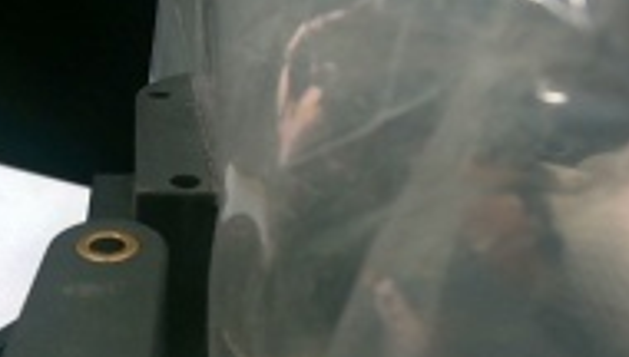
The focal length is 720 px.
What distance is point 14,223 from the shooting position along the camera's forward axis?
0.457 metres

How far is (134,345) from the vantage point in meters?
0.061

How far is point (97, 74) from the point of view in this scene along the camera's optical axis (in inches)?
32.38

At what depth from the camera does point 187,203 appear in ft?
0.280

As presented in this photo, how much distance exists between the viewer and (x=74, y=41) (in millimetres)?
820

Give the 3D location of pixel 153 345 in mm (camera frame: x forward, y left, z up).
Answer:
(61, 14, -15)

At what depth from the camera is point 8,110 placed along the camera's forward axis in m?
0.907

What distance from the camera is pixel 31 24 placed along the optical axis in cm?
84.4

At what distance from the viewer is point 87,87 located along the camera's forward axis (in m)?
0.833

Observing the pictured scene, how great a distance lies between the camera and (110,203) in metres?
0.091

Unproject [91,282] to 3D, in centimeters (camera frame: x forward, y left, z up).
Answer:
(6.8, 2.2, -1.0)
